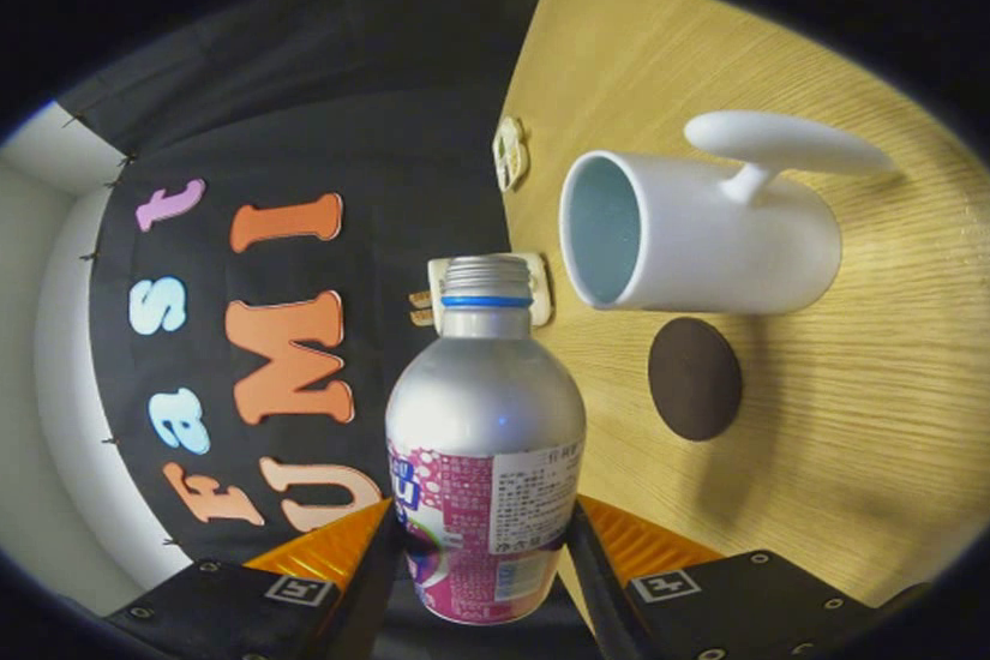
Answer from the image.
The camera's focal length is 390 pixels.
Operator: check: width of the bottle located at (485,407) < 7.4 centimeters? Write 1 for yes and 0 for no.
Robot: 1
Operator: Please tell me whether the white cup located at (693,237) or the dark round coaster located at (693,363) is farther from the camera.
Robot: dark round coaster
Operator: Please estimate how far the bottle located at (485,407) lies from the dark round coaster located at (693,363). Give it in cm. Roughly is fine. Leave out the unit.
Robot: 19
